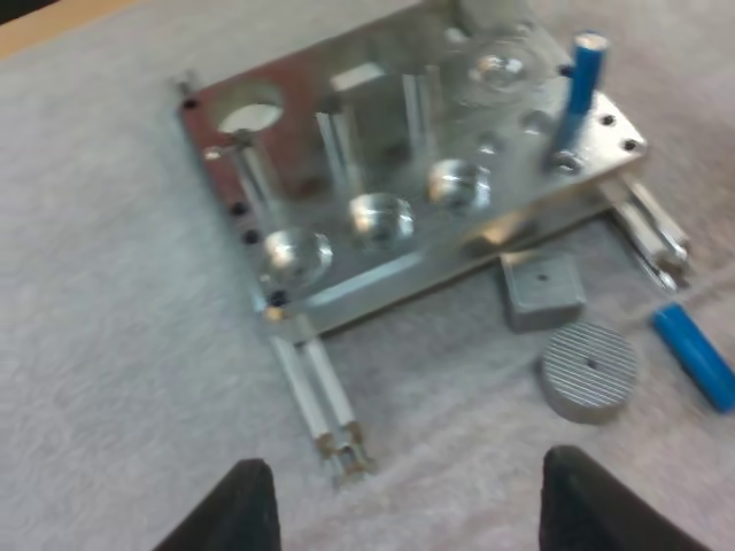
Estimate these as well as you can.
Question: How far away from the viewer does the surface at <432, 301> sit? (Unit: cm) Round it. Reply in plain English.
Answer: I'd say 44 cm.

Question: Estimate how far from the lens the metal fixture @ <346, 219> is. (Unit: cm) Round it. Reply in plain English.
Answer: Around 40 cm.

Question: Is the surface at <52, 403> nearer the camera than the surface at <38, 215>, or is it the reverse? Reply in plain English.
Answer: The surface at <52, 403> is in front.

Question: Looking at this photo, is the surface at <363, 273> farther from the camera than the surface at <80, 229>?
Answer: no

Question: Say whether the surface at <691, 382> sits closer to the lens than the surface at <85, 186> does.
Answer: yes

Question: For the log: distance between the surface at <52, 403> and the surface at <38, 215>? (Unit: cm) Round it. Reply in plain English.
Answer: Around 15 cm.

